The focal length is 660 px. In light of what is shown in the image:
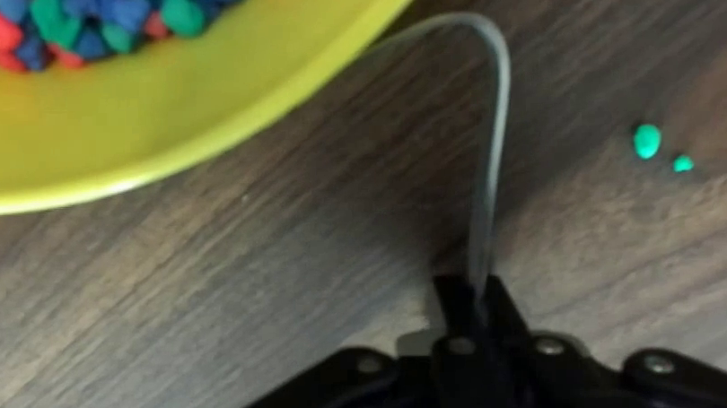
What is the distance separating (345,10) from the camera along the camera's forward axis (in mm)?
86

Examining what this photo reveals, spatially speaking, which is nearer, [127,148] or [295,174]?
[127,148]

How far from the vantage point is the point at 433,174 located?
6.36 inches

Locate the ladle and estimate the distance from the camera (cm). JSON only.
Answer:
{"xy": [500, 104], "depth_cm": 15.3}

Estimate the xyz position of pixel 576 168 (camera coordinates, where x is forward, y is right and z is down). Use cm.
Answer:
(16.1, 5.1, -0.8)

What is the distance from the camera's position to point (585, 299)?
6.90 inches

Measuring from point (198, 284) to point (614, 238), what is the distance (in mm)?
108

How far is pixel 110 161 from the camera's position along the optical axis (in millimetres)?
92

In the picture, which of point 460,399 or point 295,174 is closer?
point 460,399

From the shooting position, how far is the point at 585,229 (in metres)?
0.167

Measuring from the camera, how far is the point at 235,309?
0.577ft

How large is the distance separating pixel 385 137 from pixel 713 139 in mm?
77

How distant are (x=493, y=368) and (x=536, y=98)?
0.067 m

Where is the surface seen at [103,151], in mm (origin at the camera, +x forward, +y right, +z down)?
(94, -37, -8)

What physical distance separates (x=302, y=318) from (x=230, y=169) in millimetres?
46

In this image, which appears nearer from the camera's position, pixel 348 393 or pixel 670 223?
pixel 348 393

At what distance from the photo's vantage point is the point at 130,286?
173 mm

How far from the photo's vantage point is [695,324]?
178 millimetres
